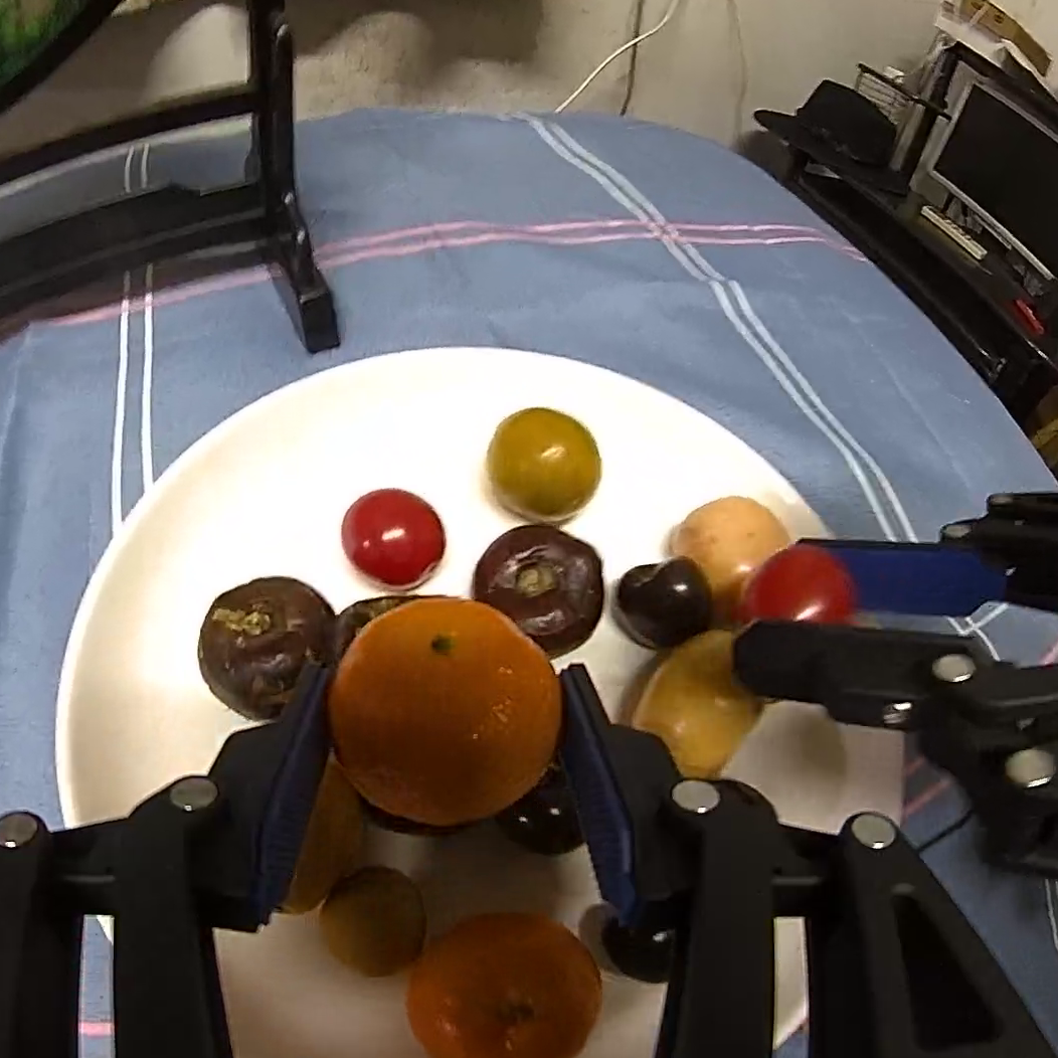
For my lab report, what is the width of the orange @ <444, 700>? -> Maybe 4.1 centimetres.
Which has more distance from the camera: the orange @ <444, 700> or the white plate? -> The farther one is the white plate.
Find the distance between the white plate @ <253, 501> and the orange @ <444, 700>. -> roughly 12.3 centimetres
